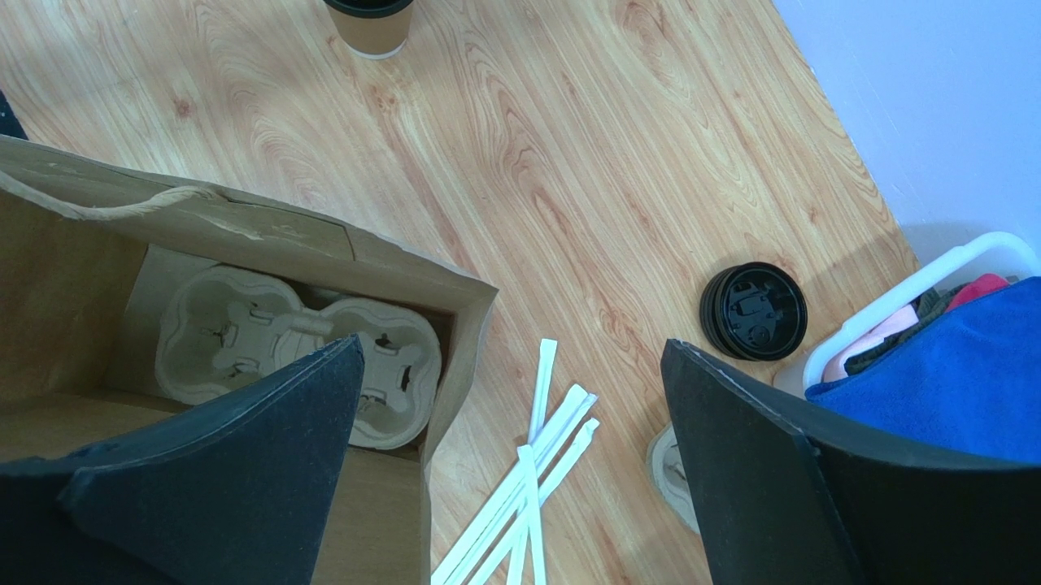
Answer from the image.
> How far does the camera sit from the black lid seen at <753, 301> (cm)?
48.8 centimetres
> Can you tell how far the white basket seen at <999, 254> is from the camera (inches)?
18.1 inches
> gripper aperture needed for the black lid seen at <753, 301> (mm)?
97 millimetres
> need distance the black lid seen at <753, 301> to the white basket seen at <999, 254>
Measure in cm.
21.2 centimetres
